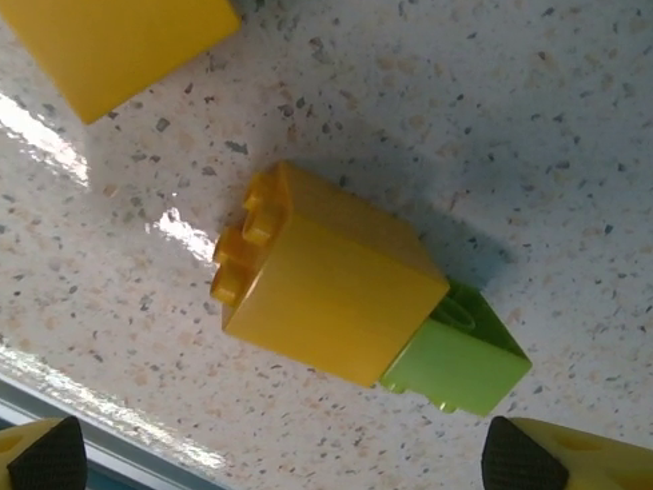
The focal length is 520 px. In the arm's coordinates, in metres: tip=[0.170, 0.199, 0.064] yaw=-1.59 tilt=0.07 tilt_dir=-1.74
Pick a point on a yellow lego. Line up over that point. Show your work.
Yellow lego: at (327, 286)
Spot straight below the gripper: (274, 355)
Gap right in the picture: about 0.012 m
Gap up in the picture: about 0.017 m
Picture right, in the arm's axes = (cos(yaw), sin(yaw)) = (cos(-1.59), sin(-1.59)) = (-0.019, -1.000)
Picture up, in the arm's axes = (-sin(yaw), cos(yaw)) = (1.000, -0.019)
Move = gap right * picture right + gap up * picture up = 0.012 * (-0.019, -1.000) + 0.017 * (1.000, -0.019) = (0.017, -0.012) m
New position = tip + move = (0.170, 0.199) + (0.017, -0.012) = (0.187, 0.187) m
Distance to move = sqrt(0.017^2 + (-0.012)^2) = 0.021 m
Lined up already (within 0.02 m)? 0.021 >= 0.02, so no
